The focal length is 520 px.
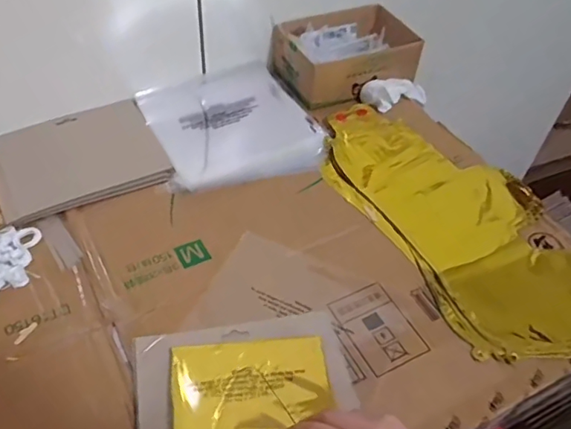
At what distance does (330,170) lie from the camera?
0.687 meters

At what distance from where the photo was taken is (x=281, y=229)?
1.995 ft

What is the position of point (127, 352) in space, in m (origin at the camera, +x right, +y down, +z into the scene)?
(-0.154, 0.134, 0.490)

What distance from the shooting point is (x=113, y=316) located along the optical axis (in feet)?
1.692

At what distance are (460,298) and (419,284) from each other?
0.145ft

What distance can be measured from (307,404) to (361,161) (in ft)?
1.144

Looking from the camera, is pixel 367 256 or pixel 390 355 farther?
pixel 367 256

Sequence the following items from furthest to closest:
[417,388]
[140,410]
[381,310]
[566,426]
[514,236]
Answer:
[566,426] → [514,236] → [381,310] → [417,388] → [140,410]

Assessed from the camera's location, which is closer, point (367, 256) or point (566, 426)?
point (367, 256)

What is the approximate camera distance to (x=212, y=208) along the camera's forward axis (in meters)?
0.630

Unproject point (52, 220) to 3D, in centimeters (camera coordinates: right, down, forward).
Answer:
(-27.3, 0.7, 59.6)

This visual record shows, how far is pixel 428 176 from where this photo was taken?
694 mm

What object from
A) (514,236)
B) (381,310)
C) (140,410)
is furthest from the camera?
(514,236)

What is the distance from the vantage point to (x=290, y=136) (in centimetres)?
76.6

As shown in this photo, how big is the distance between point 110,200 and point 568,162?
1.813 meters

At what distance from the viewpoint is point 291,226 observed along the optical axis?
0.616m

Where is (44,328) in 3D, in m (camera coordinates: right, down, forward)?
(-0.241, 0.114, 0.503)

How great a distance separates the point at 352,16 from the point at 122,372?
701 mm

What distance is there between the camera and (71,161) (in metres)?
0.662

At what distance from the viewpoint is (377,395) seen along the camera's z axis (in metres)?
0.481

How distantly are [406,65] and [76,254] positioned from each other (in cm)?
54.0

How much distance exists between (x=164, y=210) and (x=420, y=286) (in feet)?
1.021

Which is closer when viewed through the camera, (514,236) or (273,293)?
(273,293)
